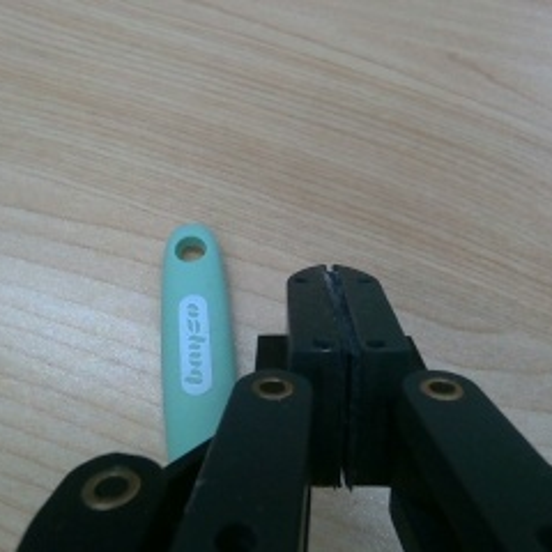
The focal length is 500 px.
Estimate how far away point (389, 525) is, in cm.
10.9
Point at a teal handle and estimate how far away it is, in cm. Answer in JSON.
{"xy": [196, 332], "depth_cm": 12.0}
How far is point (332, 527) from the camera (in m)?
0.106
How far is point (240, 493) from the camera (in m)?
0.052
